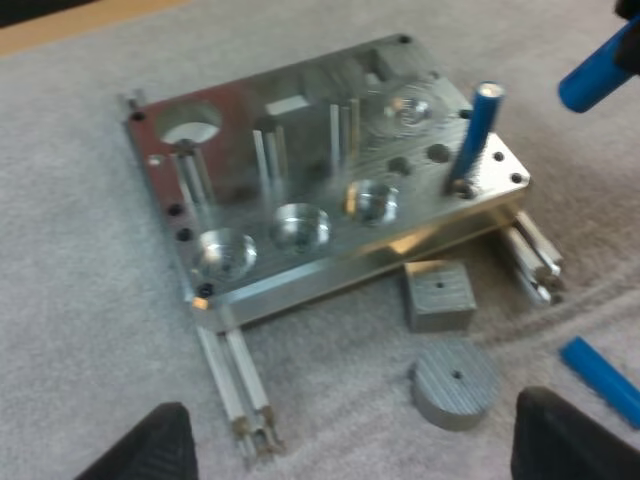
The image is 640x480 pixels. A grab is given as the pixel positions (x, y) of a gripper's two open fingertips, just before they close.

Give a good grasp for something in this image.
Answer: [[164, 188], [223, 173]]

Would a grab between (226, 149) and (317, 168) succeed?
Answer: Yes

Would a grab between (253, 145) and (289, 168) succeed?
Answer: Yes

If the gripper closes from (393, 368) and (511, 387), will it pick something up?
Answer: Yes

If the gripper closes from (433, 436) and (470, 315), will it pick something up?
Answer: No

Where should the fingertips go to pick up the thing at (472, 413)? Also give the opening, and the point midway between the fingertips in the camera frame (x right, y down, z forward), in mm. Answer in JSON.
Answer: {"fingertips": [[399, 364], [506, 415]], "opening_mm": 72, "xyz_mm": [75, 87, 386]}

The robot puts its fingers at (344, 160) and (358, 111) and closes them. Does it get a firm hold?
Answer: Yes

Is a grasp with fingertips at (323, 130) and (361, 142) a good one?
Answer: Yes

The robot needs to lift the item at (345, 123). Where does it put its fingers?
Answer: [[299, 137], [390, 134]]

